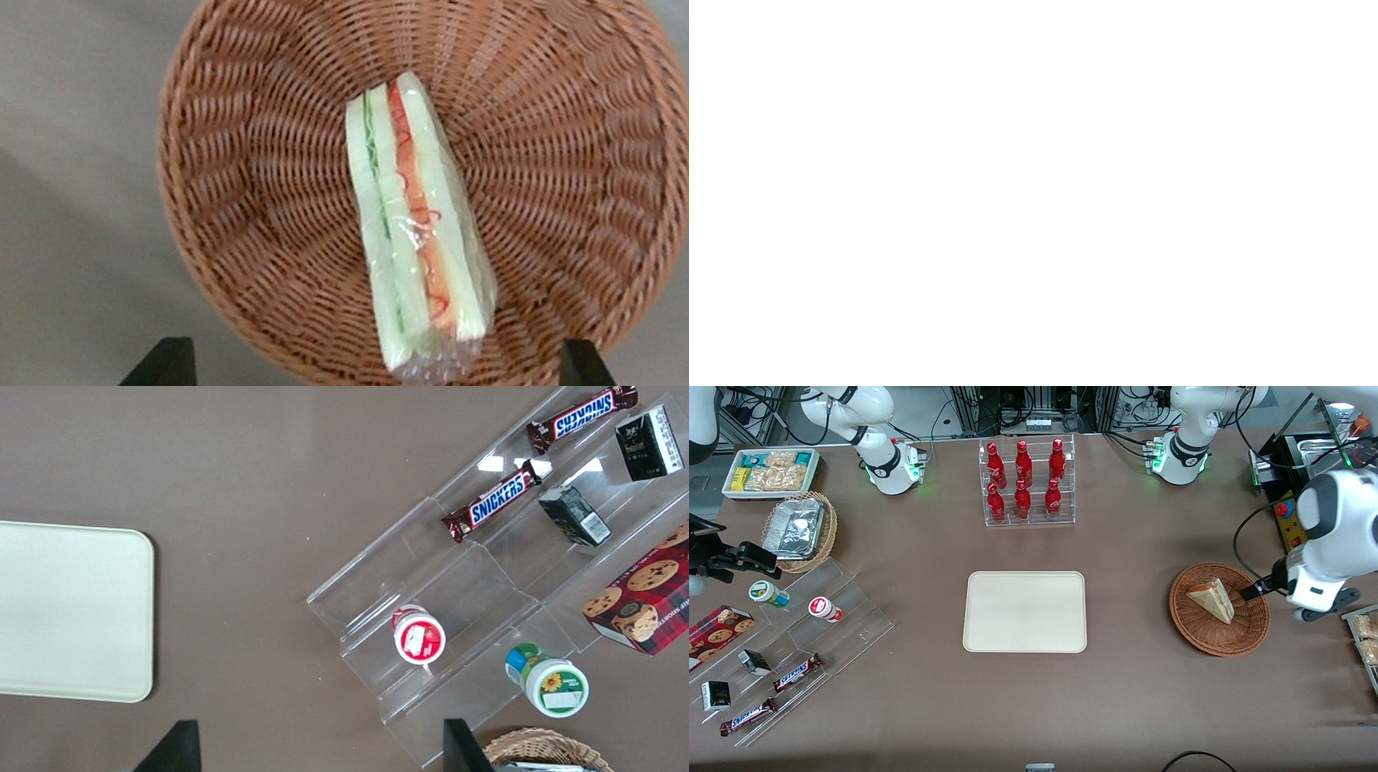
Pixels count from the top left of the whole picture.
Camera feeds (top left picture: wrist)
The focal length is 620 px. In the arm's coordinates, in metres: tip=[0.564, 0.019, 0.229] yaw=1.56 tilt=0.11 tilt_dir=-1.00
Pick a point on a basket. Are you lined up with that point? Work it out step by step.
Basket: at (249, 63)
Spot straight below the gripper: (430, 187)
Error right in the picture ≈ -0.111 m
Error up in the picture ≈ 0.057 m
Picture right, in the arm's axes = (cos(yaw), sin(yaw)) = (cos(1.56), sin(1.56)) = (0.011, 1.000)
Picture up, in the arm's axes = (-sin(yaw), cos(yaw)) = (-1.000, 0.011)
Move = error right × picture right + error up × picture up = -0.111 × (0.011, 1.000) + 0.057 × (-1.000, 0.011) = (-0.058, -0.110) m
Goal = tip + move = (0.564, 0.019) + (-0.058, -0.110) = (0.506, -0.091) m
Distance to move = √((-0.058)² + (-0.110)²) = 0.124 m
Lined up (within 0.02 m)? 0.124 ≥ 0.02, so no
